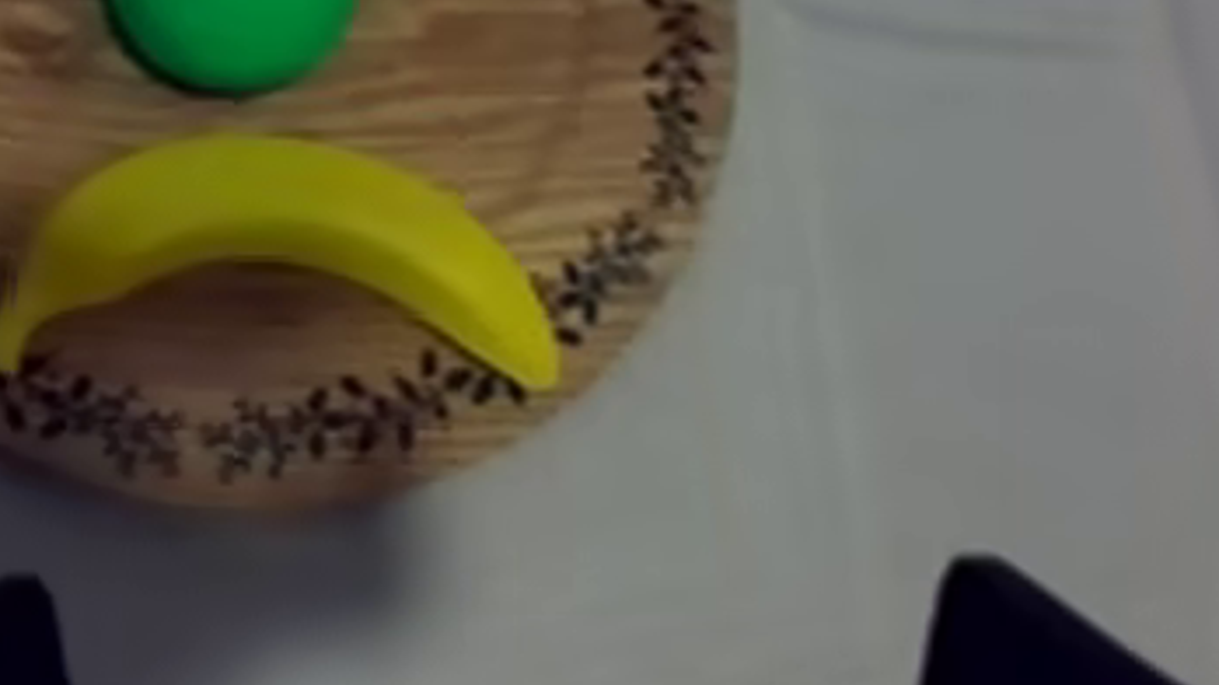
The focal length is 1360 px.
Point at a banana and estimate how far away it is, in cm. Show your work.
Location: (214, 197)
Edge pixels: (29, 250), (518, 266)
Span in pixels = √((518 − 29)² + (266 − 250)²) = 489 px
Physical span ≈ 12.2 cm
Distance from the camera = focal length × physical span / span in pixels = 1360 × 12.2 / 489 = 33.9 cm
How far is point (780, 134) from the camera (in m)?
0.432
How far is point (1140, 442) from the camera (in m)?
0.493
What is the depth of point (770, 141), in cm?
43.0
